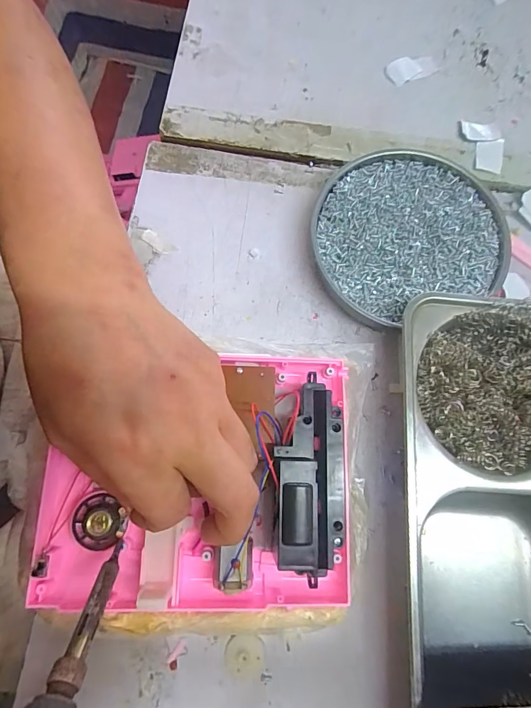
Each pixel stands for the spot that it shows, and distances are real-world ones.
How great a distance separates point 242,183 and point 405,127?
139mm

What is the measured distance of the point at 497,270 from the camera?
27.5cm

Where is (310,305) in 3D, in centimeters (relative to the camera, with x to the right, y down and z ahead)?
(3.3, -3.5, 28.9)

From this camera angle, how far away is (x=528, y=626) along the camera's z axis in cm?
24.0

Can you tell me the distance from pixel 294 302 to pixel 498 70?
0.277 m

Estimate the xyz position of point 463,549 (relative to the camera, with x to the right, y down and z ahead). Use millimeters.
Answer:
(123, 121, 248)

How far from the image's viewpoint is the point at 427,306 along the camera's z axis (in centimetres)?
24.6

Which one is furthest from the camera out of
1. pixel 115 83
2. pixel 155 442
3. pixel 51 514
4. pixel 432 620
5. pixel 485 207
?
pixel 115 83

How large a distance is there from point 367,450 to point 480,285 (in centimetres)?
13.6

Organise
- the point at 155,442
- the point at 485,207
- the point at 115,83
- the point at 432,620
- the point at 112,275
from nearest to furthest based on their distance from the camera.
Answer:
the point at 155,442
the point at 112,275
the point at 432,620
the point at 485,207
the point at 115,83

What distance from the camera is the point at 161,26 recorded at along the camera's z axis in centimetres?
99.6

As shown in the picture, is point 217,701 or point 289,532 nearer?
point 289,532

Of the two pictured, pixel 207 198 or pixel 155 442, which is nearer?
pixel 155 442

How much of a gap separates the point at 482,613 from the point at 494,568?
0.027m

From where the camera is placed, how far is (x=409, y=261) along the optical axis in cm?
28.5

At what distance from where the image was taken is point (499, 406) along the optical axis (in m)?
0.236

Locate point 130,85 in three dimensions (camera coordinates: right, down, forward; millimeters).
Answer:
(-386, -769, 1144)

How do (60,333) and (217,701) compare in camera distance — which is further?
(217,701)

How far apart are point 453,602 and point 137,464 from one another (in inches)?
8.40

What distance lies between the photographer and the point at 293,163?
12.43 inches

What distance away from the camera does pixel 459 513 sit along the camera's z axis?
0.249 metres

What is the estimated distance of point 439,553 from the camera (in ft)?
0.811

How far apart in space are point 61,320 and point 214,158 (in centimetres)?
20.9
